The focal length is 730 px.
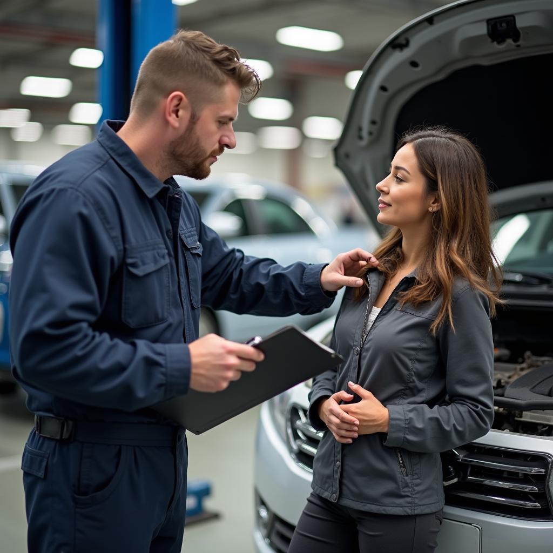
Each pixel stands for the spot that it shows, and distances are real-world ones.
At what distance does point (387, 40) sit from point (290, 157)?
2095 cm

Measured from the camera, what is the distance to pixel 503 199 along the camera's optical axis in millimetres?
3236

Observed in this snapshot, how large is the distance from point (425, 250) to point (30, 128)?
23400 mm

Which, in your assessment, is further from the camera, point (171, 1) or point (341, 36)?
point (341, 36)

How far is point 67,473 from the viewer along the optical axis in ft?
5.40

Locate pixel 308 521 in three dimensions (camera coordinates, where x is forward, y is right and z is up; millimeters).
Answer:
(1938, 84, -652)

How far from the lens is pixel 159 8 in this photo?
126 inches

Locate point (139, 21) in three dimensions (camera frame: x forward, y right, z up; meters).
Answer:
(3.23, -0.61, 1.13)

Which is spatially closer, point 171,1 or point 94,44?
point 171,1

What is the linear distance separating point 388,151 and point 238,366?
1.59 metres

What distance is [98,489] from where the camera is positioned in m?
1.64

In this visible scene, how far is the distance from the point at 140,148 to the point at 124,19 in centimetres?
197

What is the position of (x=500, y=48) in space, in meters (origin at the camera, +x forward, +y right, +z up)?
(2.49, 0.76, 0.78)

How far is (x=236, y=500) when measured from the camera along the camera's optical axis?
151 inches

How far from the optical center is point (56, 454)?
1658 millimetres

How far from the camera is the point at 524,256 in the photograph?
3.45 m

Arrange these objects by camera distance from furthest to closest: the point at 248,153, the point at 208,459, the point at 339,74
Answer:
the point at 248,153
the point at 339,74
the point at 208,459

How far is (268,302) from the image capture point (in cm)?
218

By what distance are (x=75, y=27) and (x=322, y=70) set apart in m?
5.38

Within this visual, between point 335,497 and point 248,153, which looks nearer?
point 335,497

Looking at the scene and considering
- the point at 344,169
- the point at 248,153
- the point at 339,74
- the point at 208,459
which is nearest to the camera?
the point at 344,169

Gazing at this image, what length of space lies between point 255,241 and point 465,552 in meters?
4.68

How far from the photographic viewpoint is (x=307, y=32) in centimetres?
1309
